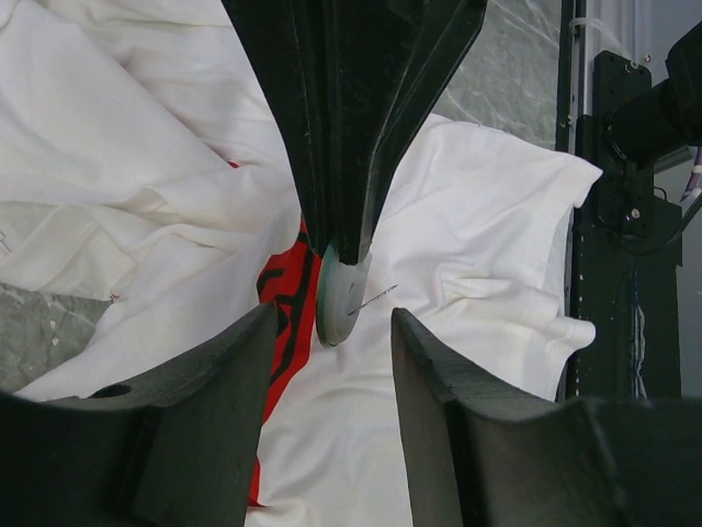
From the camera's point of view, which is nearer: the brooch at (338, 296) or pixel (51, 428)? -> Pixel (51, 428) sits closer.
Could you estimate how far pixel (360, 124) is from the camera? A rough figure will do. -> 9 centimetres from the camera.
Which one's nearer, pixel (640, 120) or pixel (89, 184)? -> That's pixel (89, 184).
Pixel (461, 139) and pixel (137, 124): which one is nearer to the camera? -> That's pixel (137, 124).
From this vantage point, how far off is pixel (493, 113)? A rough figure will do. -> Roughly 40 centimetres from the viewpoint.
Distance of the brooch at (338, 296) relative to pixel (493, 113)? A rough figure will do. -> My estimate is 35 centimetres.
